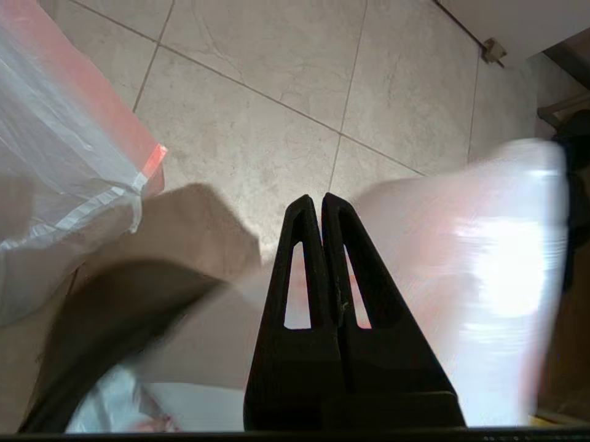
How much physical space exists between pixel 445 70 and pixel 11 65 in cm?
96.6

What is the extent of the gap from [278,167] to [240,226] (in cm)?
11.8

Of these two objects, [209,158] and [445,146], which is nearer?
[209,158]

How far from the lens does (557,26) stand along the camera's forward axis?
95.4cm

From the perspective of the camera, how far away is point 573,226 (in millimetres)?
1013

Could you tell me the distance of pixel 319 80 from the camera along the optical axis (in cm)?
72.7

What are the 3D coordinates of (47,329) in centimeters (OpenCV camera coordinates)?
(-28.0, 12.2, 44.1)

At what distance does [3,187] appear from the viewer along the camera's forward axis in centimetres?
24.4

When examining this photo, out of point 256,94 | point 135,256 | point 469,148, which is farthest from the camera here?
point 469,148

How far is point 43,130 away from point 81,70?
1.68 inches

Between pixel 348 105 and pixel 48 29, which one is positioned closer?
pixel 48 29

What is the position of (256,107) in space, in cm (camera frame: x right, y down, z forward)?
(-6.3, -17.7, 62.8)

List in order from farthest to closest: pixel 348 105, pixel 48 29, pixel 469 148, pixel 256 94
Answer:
1. pixel 469 148
2. pixel 348 105
3. pixel 256 94
4. pixel 48 29

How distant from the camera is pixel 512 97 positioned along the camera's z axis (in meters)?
1.111

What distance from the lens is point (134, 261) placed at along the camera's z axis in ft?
1.622

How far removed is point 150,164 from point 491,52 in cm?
103.7

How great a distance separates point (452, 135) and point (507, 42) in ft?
0.991

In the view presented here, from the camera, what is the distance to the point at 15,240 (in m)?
0.286

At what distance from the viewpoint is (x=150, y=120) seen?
1.722 ft

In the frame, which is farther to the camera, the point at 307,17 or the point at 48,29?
the point at 307,17

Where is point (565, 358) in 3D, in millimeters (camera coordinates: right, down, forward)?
(607, 310, 931)

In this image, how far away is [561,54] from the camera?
3.952ft

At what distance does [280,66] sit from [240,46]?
0.078 meters
